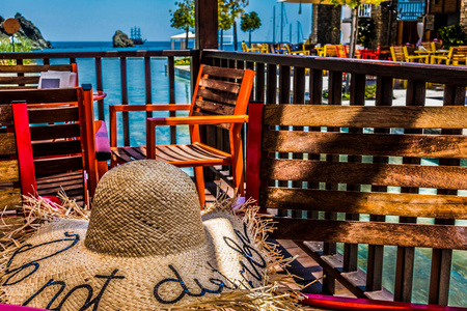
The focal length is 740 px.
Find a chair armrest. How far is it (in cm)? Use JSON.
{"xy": [197, 120], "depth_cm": 329.1}
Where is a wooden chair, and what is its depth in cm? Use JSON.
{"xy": [201, 112], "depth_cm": 388.3}
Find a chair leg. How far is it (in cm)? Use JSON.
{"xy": [199, 185], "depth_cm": 378.1}
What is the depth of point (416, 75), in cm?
261.1
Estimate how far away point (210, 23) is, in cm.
447.5
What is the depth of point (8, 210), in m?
2.448
